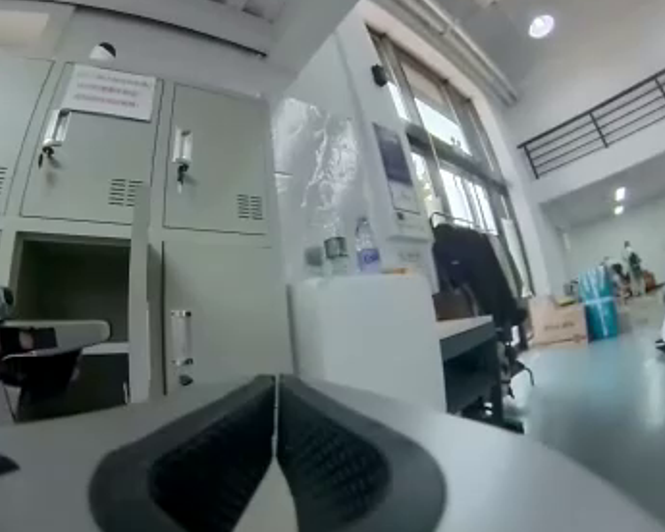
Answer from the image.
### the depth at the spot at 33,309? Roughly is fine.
43 centimetres

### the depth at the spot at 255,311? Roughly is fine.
64 centimetres

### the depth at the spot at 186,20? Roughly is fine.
107 centimetres

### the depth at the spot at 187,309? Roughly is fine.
54 centimetres

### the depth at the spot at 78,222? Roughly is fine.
42 centimetres

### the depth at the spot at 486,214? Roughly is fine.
368 centimetres

